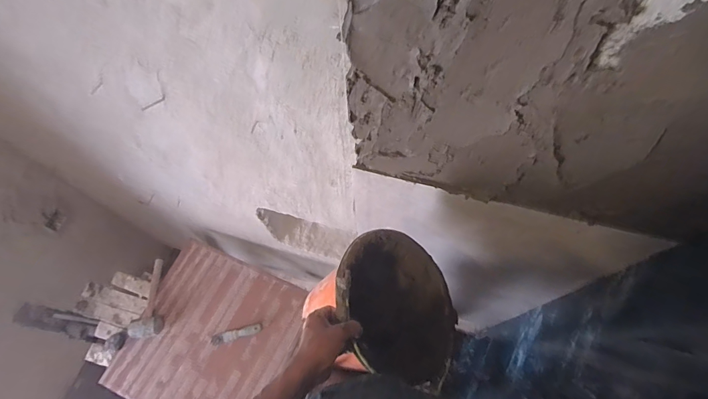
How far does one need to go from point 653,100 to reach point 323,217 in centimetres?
84.2

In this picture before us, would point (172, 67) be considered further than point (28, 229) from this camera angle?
No

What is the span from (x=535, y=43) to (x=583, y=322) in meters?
0.822

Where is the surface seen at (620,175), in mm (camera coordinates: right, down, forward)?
(401, -36, 585)

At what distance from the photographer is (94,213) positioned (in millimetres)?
1779

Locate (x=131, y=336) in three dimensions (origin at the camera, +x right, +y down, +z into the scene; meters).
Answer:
(-0.845, 0.520, 1.473)

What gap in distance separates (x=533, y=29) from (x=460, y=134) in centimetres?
20.6

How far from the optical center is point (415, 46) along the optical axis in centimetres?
47.7

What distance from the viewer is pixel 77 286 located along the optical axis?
1854 mm

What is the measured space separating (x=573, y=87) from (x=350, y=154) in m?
0.409

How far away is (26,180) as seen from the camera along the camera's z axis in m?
1.472

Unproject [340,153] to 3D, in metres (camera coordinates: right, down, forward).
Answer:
(-0.028, -0.092, 0.778)

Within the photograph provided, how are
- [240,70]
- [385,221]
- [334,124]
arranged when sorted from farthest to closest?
1. [385,221]
2. [334,124]
3. [240,70]

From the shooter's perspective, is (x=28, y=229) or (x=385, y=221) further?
(x=28, y=229)

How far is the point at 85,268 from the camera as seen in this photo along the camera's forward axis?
185.0 centimetres

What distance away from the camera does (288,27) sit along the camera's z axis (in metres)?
0.512

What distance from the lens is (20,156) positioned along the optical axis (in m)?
1.400

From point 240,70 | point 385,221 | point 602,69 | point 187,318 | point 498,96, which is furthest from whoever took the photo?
point 187,318

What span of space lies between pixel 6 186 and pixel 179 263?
66.0cm

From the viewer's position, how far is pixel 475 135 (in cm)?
59.2

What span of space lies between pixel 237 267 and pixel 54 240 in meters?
0.836

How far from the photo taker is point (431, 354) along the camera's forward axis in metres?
0.707

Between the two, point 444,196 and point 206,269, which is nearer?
point 444,196
